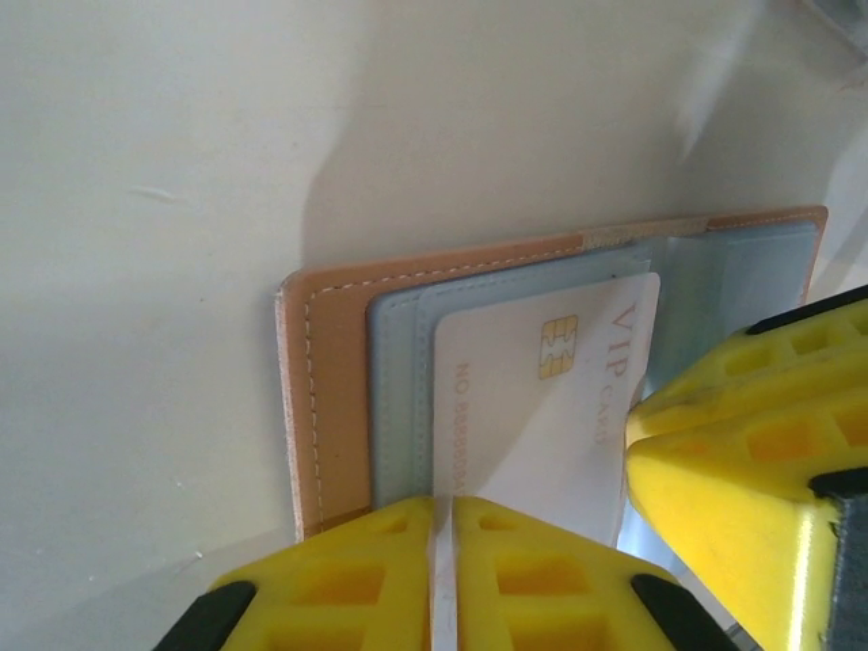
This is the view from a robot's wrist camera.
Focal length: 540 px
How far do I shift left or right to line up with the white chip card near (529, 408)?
Right: 1.6 cm.
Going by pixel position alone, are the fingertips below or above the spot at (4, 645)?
Above.
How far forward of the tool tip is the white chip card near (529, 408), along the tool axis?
1.4 cm.
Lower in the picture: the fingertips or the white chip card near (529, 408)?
The fingertips.
